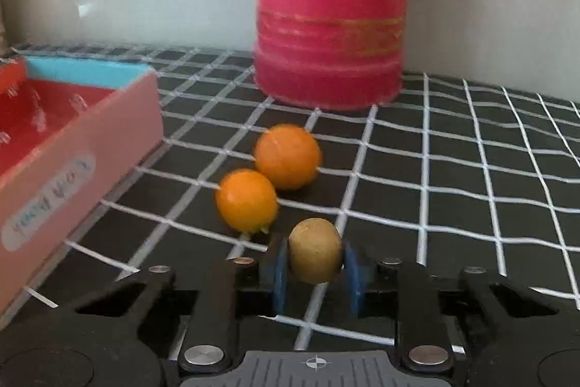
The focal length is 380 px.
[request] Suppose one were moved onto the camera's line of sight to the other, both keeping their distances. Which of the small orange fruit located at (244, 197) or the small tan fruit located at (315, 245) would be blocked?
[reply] the small orange fruit
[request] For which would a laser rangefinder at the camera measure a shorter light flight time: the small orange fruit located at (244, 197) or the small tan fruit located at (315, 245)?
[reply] the small tan fruit
